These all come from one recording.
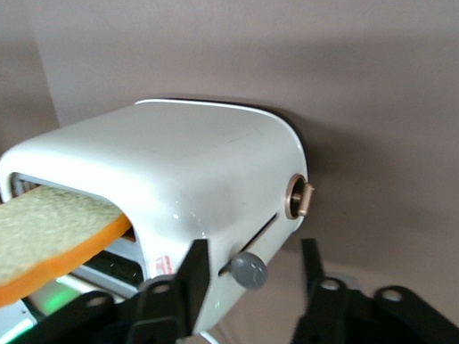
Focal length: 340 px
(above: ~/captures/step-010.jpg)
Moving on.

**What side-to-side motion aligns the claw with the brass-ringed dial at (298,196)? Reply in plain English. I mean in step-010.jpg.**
26 mm to the right or so.

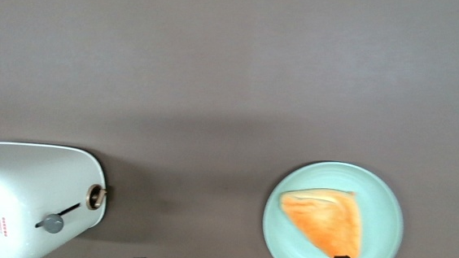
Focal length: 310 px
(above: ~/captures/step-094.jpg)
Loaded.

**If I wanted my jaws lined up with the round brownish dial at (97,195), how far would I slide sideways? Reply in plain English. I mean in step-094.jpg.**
Looks like 246 mm to the left.

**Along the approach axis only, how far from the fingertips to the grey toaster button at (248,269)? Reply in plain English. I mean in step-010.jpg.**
49 mm forward.

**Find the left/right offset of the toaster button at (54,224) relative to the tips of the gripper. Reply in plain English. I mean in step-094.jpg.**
Close to 245 mm to the left.

